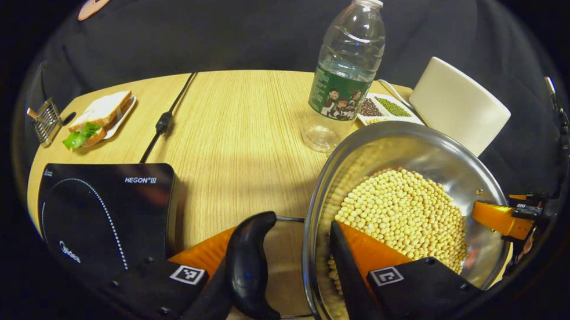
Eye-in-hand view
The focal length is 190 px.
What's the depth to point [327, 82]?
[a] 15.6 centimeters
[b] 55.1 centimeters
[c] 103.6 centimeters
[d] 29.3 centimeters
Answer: [a]
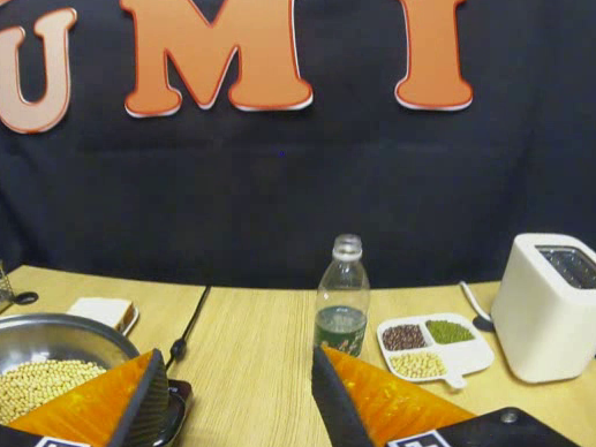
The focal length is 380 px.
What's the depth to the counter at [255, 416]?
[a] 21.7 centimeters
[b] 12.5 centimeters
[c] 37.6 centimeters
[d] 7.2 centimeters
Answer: [c]
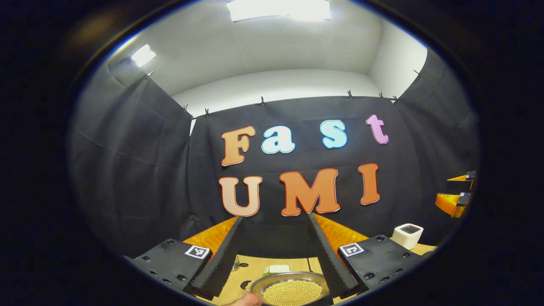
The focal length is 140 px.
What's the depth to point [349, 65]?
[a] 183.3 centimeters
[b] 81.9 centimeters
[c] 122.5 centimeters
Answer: [a]
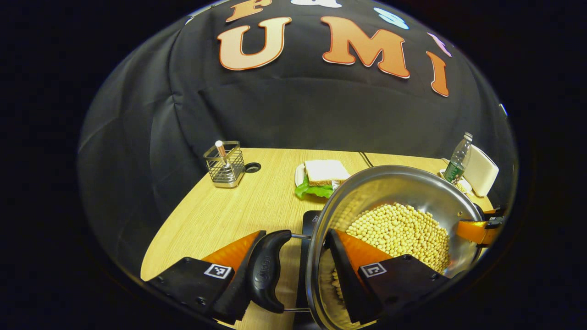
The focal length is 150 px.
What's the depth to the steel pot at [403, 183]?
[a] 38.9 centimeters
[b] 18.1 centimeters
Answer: [b]
